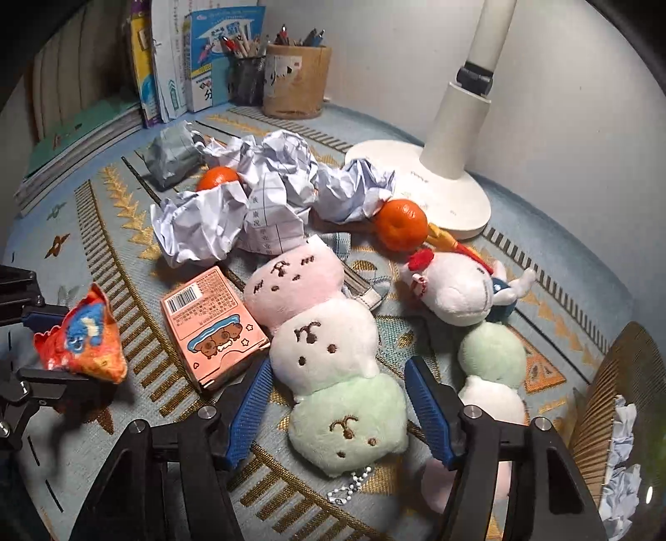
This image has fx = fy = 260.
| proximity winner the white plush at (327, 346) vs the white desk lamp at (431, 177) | white plush |
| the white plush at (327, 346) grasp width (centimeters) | 3.5 |
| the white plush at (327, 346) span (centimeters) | 5.0 |
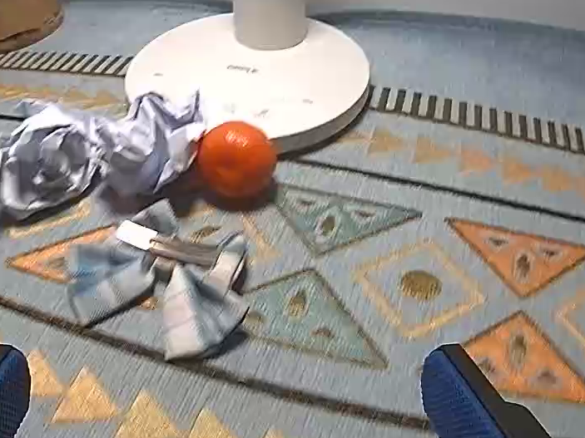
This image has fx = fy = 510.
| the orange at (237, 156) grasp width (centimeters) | 3.7 |
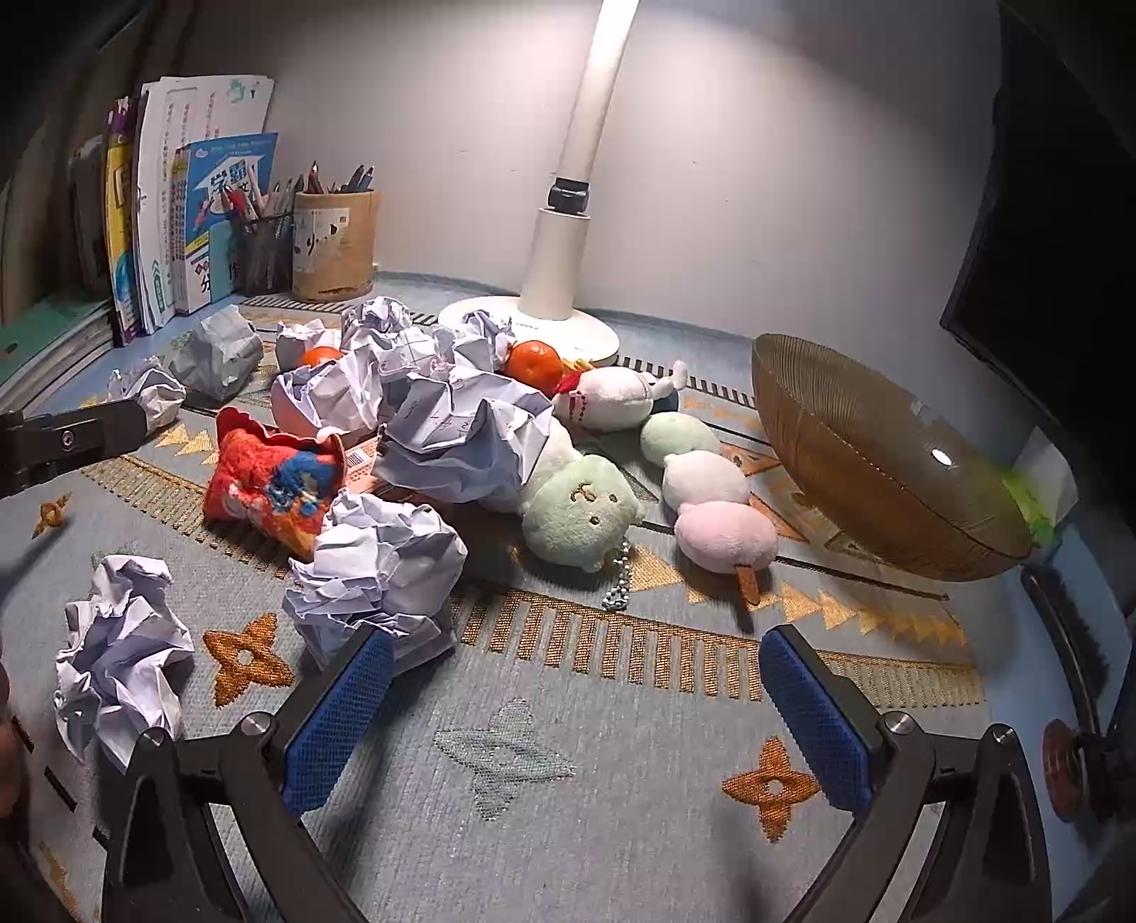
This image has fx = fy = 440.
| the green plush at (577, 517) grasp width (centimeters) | 5.1 |
